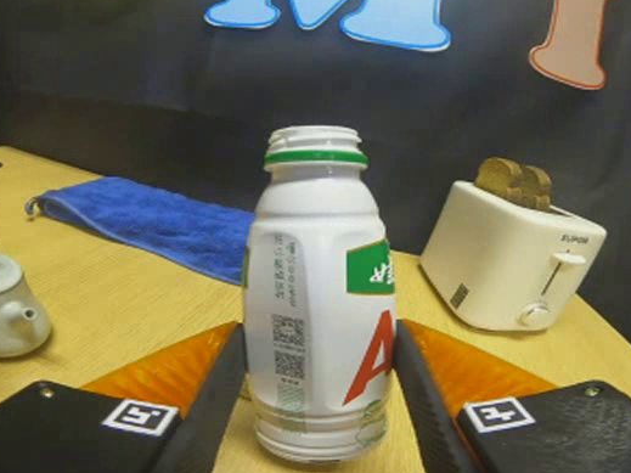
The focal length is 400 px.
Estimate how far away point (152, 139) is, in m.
0.659
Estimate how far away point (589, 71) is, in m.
0.455
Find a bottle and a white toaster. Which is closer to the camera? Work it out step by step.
Bottle: at (317, 248), depth ≈ 12.3 cm
White toaster: at (506, 254), depth ≈ 32.2 cm
Depths: 12.3 < 32.2
Closer: bottle
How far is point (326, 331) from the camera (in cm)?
12.3
